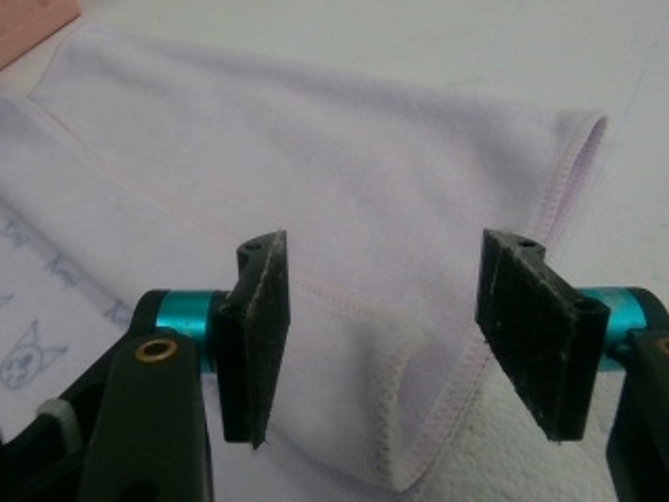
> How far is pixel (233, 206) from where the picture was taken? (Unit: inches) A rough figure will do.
~8 inches
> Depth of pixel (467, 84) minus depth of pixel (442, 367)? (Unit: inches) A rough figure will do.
~4 inches
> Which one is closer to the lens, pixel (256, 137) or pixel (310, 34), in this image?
pixel (256, 137)
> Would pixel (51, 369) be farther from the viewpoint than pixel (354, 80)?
no
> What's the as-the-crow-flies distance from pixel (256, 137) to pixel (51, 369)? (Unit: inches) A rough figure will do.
~5 inches
